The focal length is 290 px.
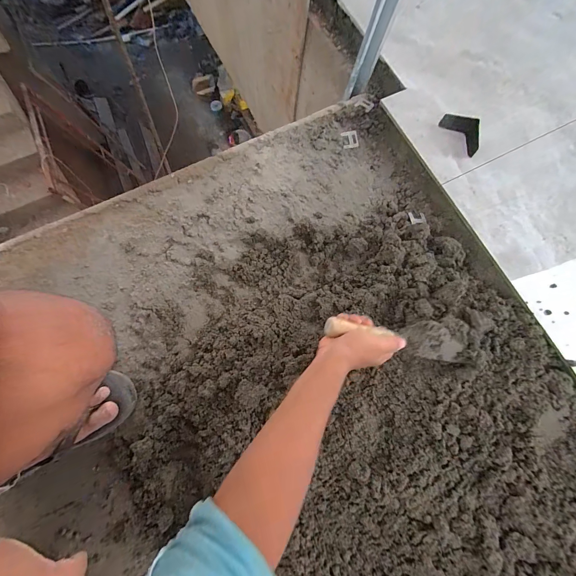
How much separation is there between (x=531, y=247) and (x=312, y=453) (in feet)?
1.899

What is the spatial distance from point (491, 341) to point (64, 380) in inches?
25.06

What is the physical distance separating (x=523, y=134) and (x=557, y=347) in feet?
1.515

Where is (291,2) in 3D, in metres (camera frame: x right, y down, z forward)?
(0.011, -0.791, 0.804)

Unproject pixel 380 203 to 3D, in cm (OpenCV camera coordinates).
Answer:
(20.7, -18.9, 64.6)

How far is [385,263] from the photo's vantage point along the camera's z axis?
0.572 m

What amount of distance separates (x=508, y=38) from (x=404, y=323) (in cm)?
74.6

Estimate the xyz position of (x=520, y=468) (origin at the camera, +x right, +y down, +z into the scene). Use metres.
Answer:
(0.392, 0.304, 0.489)

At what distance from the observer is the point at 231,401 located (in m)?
0.490

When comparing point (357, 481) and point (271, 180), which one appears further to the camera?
point (271, 180)

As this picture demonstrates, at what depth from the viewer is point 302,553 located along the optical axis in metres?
0.445

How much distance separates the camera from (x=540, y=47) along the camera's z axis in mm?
690

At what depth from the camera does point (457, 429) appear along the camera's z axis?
506 mm

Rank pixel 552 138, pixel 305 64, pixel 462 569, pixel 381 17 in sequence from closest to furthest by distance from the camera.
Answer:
1. pixel 462 569
2. pixel 381 17
3. pixel 552 138
4. pixel 305 64

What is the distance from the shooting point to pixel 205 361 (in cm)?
51.7

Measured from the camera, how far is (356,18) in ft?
2.381

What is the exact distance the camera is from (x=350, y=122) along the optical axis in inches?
27.22

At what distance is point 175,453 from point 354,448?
0.306 meters

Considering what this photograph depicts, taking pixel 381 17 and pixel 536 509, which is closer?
pixel 536 509

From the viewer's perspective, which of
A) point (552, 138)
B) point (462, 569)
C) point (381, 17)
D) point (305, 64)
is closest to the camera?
point (462, 569)

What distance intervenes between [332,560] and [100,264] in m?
0.673

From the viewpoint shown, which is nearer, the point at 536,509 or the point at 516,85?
the point at 536,509

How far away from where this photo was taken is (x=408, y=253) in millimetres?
584
